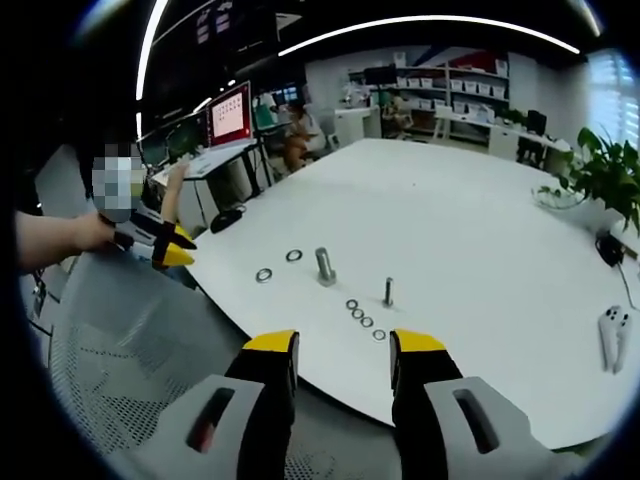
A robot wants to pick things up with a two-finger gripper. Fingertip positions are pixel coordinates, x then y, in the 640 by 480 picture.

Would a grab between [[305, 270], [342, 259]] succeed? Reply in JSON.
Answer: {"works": true}

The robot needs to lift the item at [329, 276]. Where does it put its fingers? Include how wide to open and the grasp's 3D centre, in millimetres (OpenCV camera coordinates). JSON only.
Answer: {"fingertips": [[313, 267], [334, 261]], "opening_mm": 36, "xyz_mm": [-19, 42, 347]}

